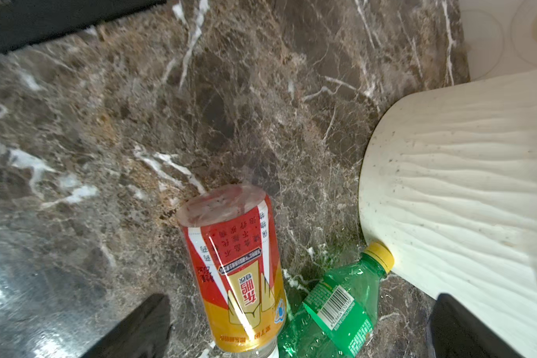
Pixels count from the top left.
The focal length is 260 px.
How far left/right must the TCP travel to sit in line with the green bottle located at (325, 333)? Answer in cm. Answer: right by 2.3 centimetres
you need to point at the green bottle located at (325, 333) - up or down in your camera picture? Answer: down
how far forward along the gripper's pointing direction is the green bottle located at (325, 333) relative to the finger tips
Answer in cm. Answer: roughly 7.7 centimetres
